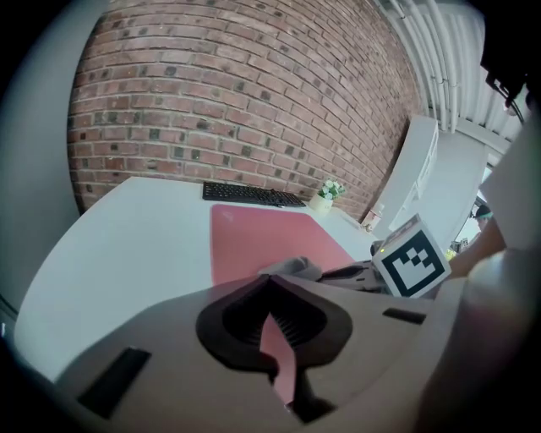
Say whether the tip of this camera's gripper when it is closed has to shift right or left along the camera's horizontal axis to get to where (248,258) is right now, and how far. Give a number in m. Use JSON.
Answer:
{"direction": "left", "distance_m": 0.047}

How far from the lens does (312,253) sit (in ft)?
1.056

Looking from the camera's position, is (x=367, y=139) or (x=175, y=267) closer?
(x=175, y=267)

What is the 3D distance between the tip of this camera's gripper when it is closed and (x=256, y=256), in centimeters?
15.3

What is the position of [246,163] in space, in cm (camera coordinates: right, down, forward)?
(-9.4, -21.3, 51.7)

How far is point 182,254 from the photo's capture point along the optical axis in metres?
0.198

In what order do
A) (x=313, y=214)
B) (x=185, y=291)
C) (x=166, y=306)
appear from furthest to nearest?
(x=313, y=214) > (x=185, y=291) > (x=166, y=306)

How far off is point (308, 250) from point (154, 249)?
13.72 inches

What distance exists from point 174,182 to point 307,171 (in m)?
0.625

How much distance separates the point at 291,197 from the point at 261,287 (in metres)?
0.539

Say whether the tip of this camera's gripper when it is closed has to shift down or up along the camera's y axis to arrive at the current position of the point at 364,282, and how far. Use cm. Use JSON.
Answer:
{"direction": "down", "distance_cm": 2.8}

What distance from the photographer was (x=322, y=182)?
73.6 centimetres

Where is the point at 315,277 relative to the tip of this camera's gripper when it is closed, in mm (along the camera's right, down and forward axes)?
(67, 49, 73)

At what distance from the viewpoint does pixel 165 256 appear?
0.178 meters

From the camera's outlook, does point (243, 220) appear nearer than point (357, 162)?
Yes

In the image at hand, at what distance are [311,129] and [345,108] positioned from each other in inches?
10.55

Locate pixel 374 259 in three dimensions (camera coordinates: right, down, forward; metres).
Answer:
(0.107, 0.046, 0.103)

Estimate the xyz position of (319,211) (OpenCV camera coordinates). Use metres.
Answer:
(0.261, -0.014, 0.631)

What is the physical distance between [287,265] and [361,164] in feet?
3.234

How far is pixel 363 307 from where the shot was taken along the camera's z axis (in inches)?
1.94

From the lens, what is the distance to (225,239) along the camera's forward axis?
0.266 metres

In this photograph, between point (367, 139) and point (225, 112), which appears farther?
point (367, 139)

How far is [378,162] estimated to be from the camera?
2.815 ft

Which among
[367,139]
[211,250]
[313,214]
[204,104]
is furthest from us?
[367,139]

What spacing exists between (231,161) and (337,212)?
681 millimetres

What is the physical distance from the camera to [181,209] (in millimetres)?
300

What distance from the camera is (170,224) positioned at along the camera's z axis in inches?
9.58
